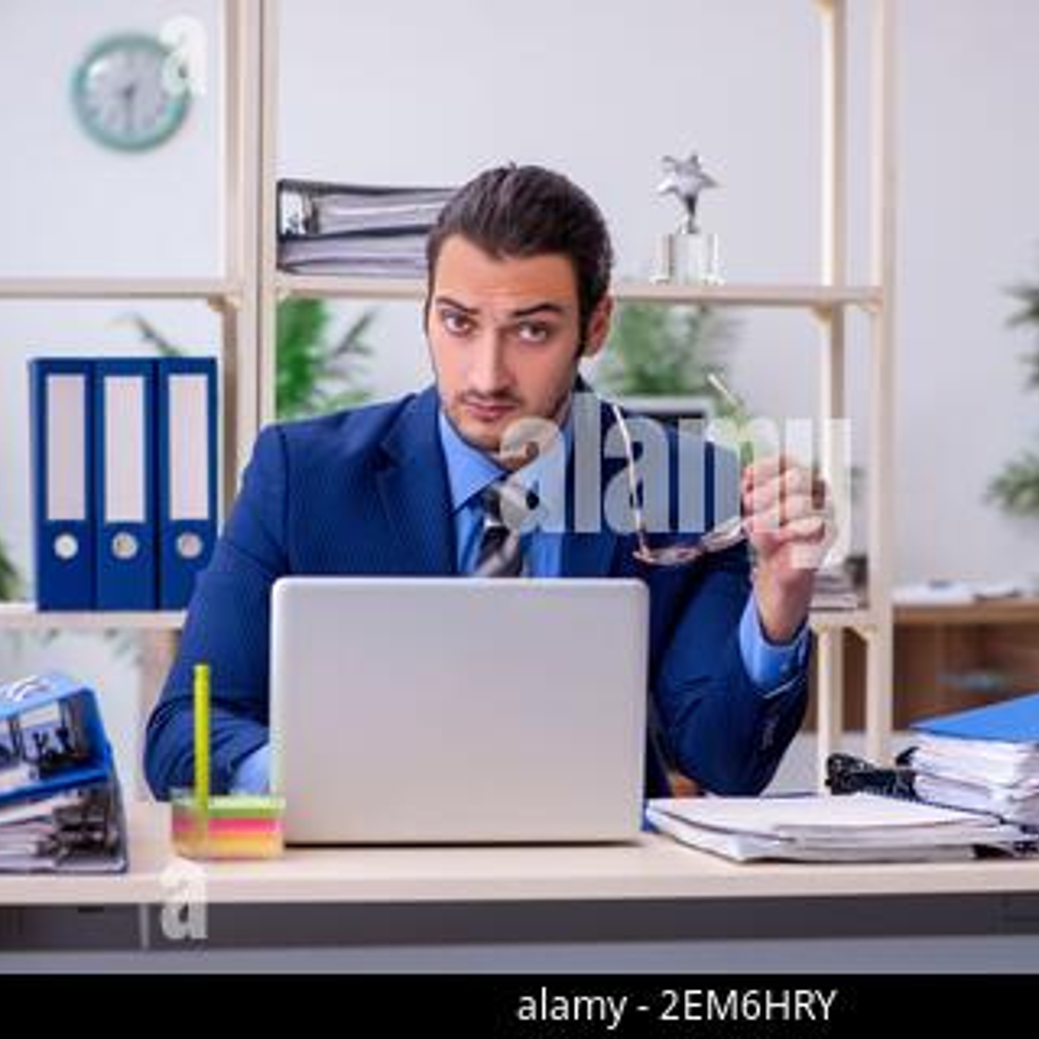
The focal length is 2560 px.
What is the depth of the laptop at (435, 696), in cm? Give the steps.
Edge pixels: (269, 710), (645, 710)
Physical size across the view ≈ 29.0 cm
Size in pixels = 645 − 269 = 376 px
Depth = focal length × physical size / size in pixels = 2560 × 29.0 / 376 = 197.4 cm
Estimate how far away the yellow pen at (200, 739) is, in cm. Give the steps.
Edge pixels: (202, 663), (201, 814)
Physical size across the view ≈ 11.6 cm
Size in pixels = √((202 − 201)² + (814 − 663)²) = 151 px
Depth = focal length × physical size / size in pixels = 2560 × 11.6 / 151 = 196.7 cm
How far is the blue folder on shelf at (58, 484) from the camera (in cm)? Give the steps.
Edge pixels: (58, 356), (61, 611)
Physical size across the view ≈ 35.2 cm
Size in pixels = √((61 − 58)² + (611 − 356)²) = 255 px
Depth = focal length × physical size / size in pixels = 2560 × 35.2 / 255 = 353.4 cm
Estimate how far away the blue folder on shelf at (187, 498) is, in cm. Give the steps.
Edge pixels: (186, 356), (186, 606)
Physical size across the view ≈ 34.9 cm
Size in pixels = 606 − 356 = 250 px
Depth = focal length × physical size / size in pixels = 2560 × 34.9 / 250 = 357.4 cm
